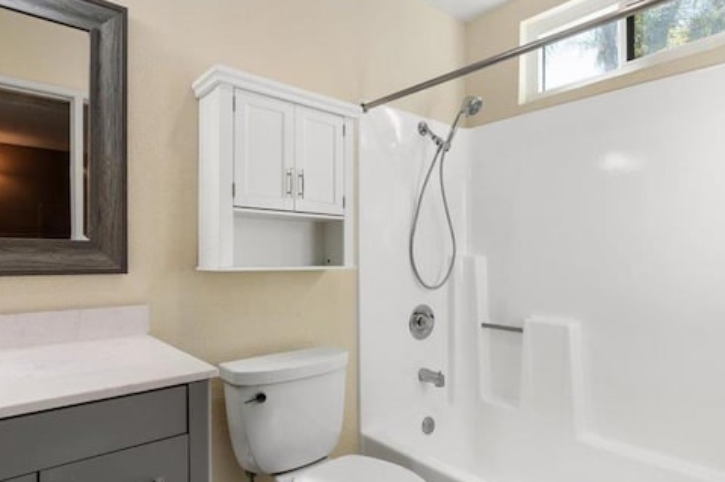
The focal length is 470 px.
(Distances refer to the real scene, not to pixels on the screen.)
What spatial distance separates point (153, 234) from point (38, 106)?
48 cm

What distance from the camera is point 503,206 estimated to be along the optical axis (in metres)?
2.44

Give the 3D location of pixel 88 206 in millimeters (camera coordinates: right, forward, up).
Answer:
(-829, 1408, 104)

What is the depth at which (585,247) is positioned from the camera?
214 centimetres

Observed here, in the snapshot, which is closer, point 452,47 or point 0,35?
point 0,35

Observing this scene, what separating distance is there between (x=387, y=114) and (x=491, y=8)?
3.16 ft

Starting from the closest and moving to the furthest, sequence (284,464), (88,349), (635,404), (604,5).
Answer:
(88,349) → (284,464) → (635,404) → (604,5)

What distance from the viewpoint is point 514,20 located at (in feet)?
8.36

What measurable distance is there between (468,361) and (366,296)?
75 cm

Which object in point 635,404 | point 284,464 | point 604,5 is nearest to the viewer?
point 284,464

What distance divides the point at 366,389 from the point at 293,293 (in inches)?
22.3

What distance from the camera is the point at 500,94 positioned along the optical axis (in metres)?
2.58

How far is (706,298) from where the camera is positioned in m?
1.79

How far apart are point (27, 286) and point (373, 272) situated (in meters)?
1.31

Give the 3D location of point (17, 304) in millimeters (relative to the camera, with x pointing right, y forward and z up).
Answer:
(-968, 1290, -179)

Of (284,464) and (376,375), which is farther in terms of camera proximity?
(376,375)

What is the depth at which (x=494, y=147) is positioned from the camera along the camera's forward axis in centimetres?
250

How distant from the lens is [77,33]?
4.63ft

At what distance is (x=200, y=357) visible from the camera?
63.9 inches

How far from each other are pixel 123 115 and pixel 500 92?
1.91 m

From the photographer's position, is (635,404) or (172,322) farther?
(635,404)

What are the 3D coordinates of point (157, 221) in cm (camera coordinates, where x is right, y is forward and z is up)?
(-68, 155, 6)

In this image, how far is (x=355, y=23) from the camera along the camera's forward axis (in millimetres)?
2175
